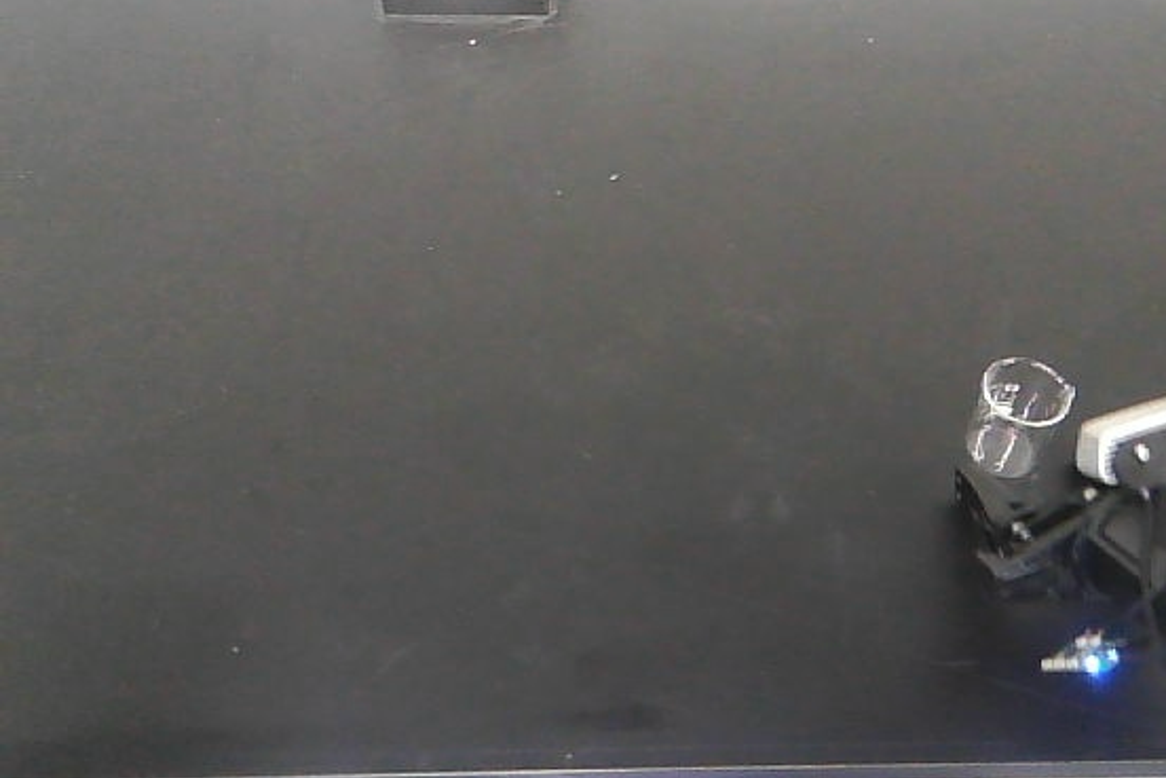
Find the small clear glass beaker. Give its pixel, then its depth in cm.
(1021, 398), 61.7 cm
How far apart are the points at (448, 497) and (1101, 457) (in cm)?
35.2
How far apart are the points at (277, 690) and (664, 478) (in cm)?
23.6
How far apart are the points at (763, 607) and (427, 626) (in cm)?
18.0
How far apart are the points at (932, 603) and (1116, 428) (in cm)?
15.1
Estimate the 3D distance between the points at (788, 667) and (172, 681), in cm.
31.6
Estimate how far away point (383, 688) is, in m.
0.531
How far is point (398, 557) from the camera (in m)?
0.580
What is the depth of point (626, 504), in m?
0.602
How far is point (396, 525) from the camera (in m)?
0.589
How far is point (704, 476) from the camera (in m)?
0.617
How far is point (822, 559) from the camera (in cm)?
57.8
